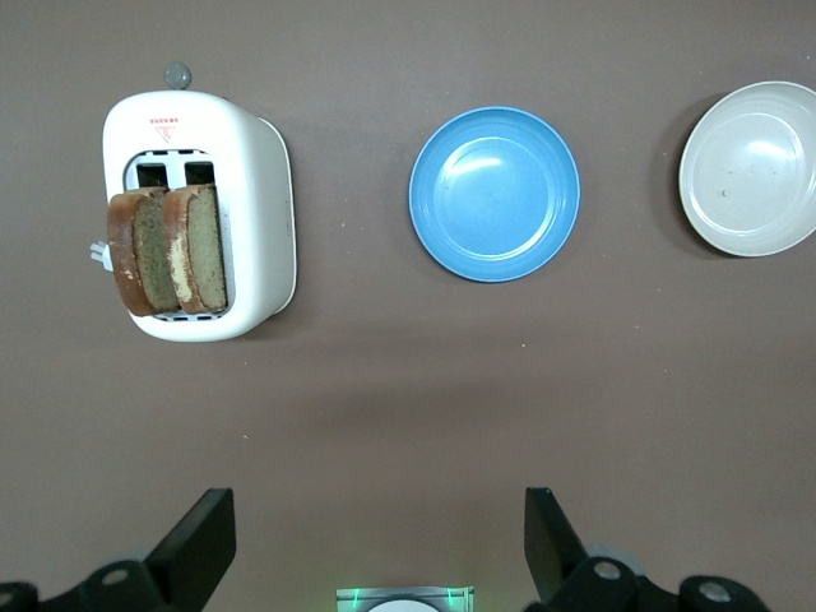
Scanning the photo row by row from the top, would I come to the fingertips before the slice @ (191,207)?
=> no
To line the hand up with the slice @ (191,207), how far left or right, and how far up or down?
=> left 162 mm and up 124 mm
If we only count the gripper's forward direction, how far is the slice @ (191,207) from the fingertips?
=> 231 mm
